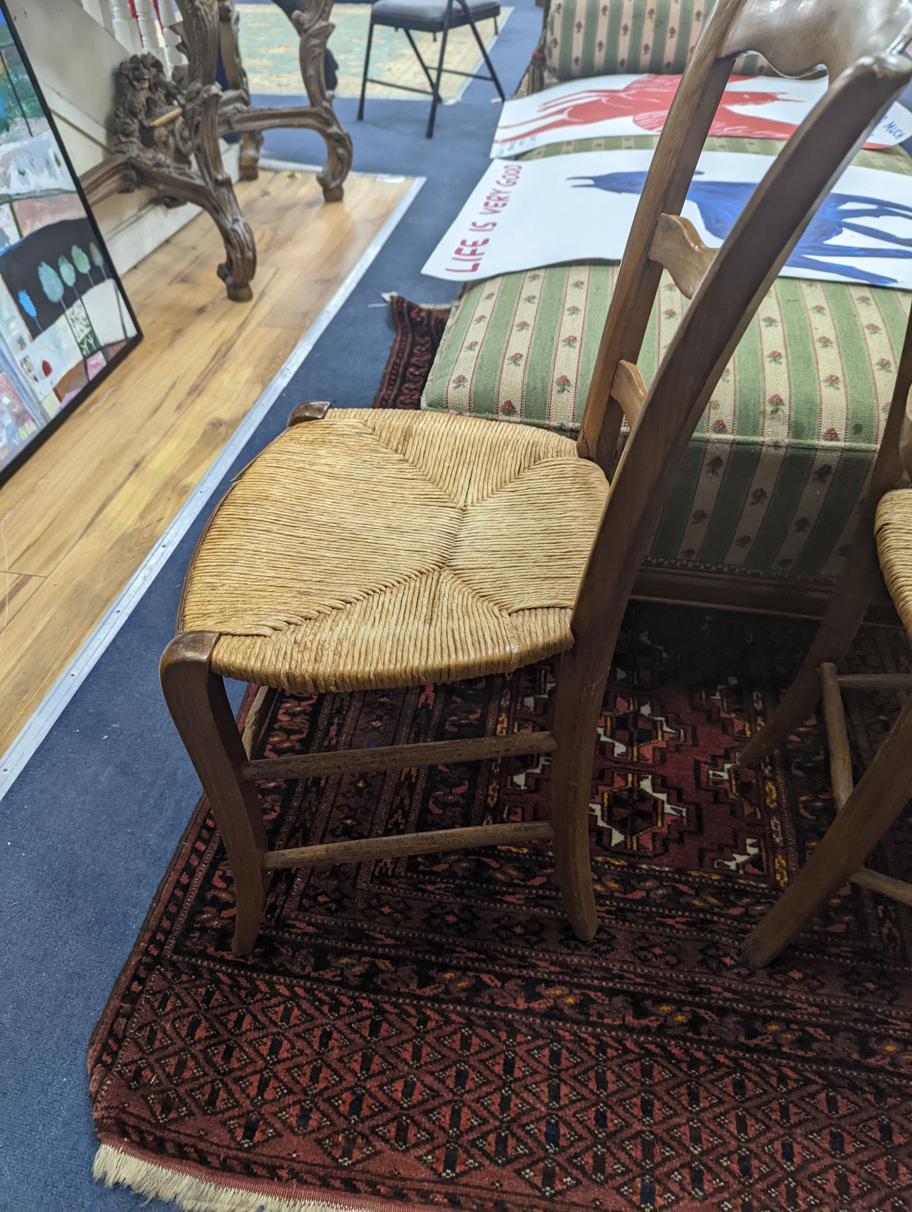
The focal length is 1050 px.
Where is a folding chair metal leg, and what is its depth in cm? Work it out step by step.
Position in the image: (366, 71)
Opposite edges: (359, 121), (372, 22)
Size in pixels = √((372 − 359)² + (121 − 22)²) = 100 px
Physical size ≈ 35.3 cm
Depth = focal length × physical size ÷ size in pixels = 1050 × 35.3 ÷ 100 = 370.6 cm
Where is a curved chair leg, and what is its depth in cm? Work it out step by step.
Position in the image: (217, 770)
Opposite edges: (183, 634), (251, 949)
Size in pixels = √((251 − 183)² + (949 − 634)²) = 322 px
Physical size ≈ 34.0 cm
Depth = focal length × physical size ÷ size in pixels = 1050 × 34.0 ÷ 322 = 110.9 cm
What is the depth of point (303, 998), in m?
1.27
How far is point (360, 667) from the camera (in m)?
1.04
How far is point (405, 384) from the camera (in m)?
2.29
